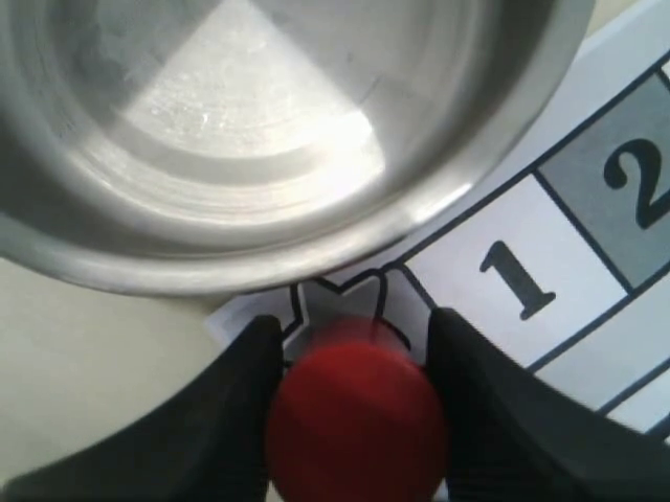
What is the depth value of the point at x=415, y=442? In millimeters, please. 92 millimeters, roughly.
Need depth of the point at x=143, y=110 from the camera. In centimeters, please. Roughly 15 centimeters from the viewpoint.
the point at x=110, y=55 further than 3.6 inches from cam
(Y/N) Y
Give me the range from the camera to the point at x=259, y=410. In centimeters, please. Somewhere near 9 centimeters.
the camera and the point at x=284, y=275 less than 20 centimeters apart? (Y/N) Y
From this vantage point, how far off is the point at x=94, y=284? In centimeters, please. Close to 11 centimeters.
